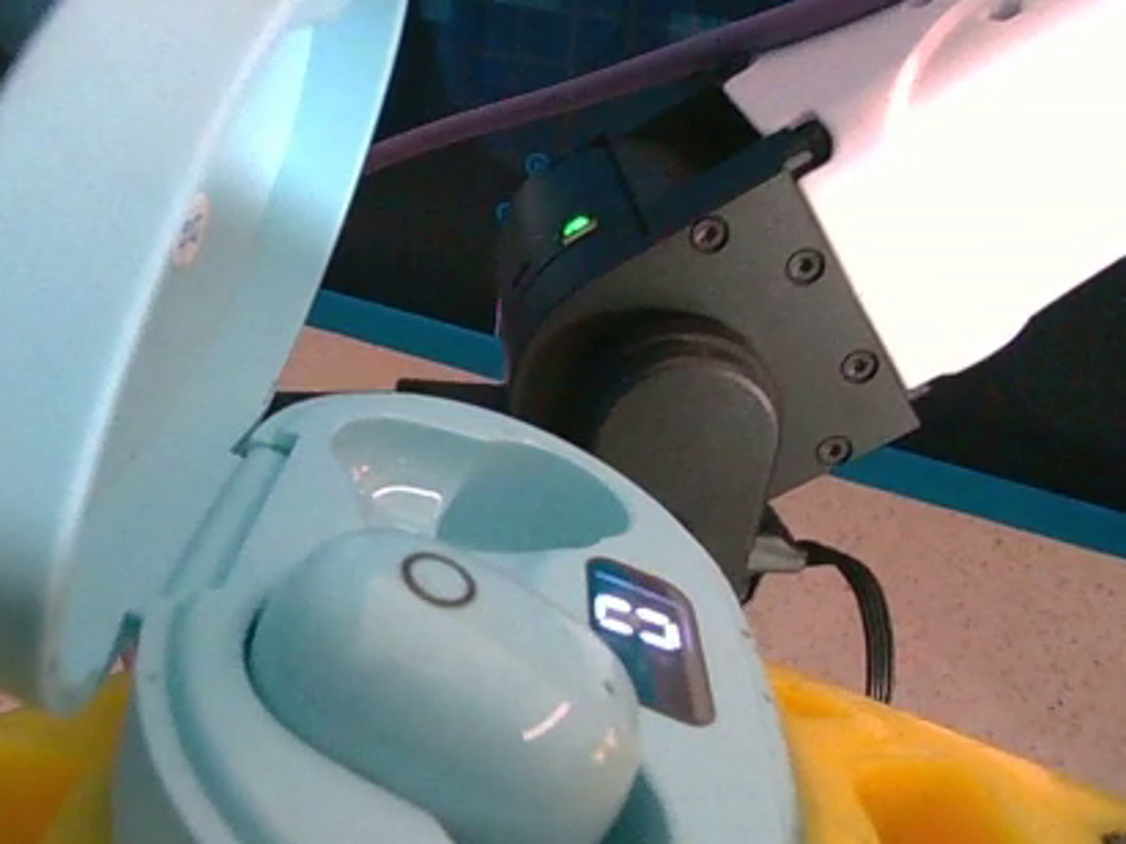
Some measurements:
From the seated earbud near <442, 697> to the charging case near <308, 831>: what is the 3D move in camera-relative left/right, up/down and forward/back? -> 0.6 centimetres to the left, 0.4 centimetres down, 0.5 centimetres back
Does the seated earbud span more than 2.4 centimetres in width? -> No
